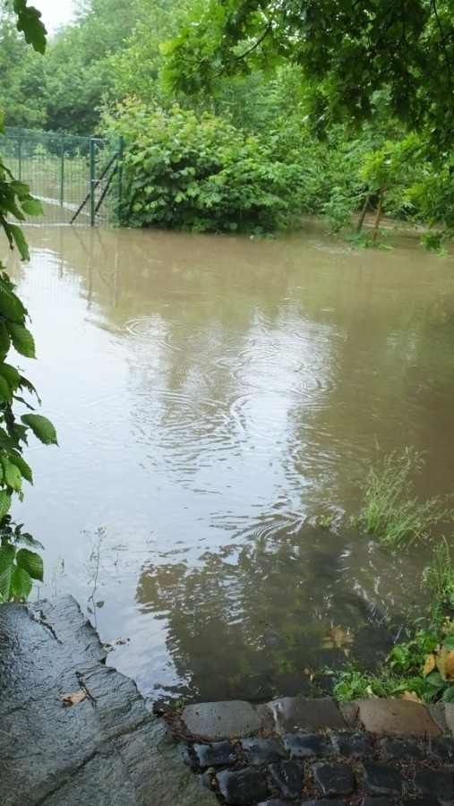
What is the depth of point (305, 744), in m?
2.62
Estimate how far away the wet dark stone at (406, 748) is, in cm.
268.6
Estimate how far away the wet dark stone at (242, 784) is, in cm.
237.1
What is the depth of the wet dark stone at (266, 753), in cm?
256.6
